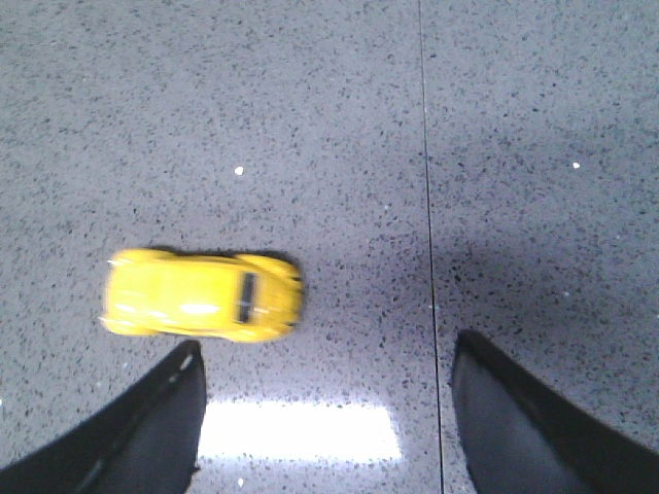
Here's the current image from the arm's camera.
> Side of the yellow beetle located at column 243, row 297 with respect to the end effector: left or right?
left
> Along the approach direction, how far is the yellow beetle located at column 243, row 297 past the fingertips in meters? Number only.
0.133
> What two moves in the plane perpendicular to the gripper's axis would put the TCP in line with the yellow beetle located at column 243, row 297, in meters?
left by 0.046 and down by 0.050
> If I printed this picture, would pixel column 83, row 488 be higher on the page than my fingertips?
no
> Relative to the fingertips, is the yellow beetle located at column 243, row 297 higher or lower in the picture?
higher
